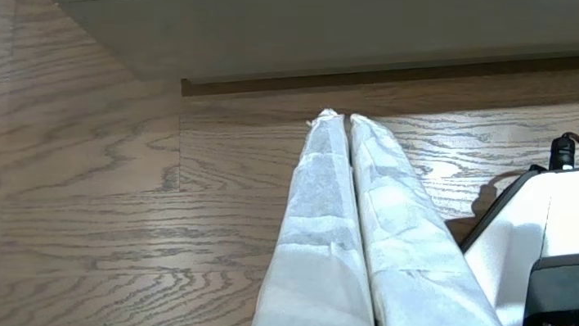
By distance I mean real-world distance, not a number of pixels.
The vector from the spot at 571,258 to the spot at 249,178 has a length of 18 in.
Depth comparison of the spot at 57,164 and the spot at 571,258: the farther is the spot at 57,164.
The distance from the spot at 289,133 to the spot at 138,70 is 9 in.
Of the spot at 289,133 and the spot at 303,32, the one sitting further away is the spot at 289,133.
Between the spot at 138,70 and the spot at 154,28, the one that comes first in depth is the spot at 154,28.
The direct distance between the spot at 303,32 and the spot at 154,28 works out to 7 in.
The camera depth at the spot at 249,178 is 32 in.
